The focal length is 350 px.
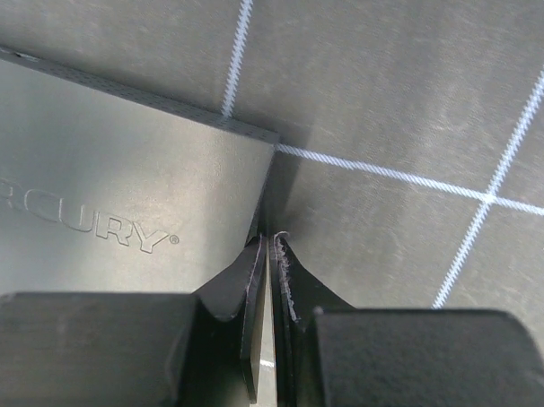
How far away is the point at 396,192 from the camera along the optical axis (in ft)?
0.463

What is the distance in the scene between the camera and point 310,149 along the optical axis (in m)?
0.139

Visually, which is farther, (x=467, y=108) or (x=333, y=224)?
(x=333, y=224)

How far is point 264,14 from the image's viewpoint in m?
0.125

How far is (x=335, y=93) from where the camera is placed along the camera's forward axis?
5.18 inches

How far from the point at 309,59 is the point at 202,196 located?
0.208 ft

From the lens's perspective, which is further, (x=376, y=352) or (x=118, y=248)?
(x=118, y=248)

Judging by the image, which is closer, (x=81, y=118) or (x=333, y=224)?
(x=81, y=118)

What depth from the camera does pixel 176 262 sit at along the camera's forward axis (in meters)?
0.135

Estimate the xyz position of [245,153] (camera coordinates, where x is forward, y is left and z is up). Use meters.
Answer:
(0.119, 0.009, 0.017)

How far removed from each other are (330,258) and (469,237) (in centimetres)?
5.8

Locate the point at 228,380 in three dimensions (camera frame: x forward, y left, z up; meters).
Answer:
(0.061, 0.008, -0.031)

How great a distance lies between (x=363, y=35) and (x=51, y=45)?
12.0 centimetres

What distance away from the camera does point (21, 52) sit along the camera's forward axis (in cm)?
13.9

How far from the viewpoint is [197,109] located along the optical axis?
13.4 centimetres

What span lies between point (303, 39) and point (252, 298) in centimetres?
9.2

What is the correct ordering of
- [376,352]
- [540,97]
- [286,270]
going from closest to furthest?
[376,352] < [286,270] < [540,97]

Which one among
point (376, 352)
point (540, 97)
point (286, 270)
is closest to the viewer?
point (376, 352)

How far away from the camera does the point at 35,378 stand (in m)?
0.030

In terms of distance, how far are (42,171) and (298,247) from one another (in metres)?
0.104

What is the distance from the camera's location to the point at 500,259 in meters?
0.145

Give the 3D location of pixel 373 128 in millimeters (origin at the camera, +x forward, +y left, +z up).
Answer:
(134, -39, 29)

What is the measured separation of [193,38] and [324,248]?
3.90 inches
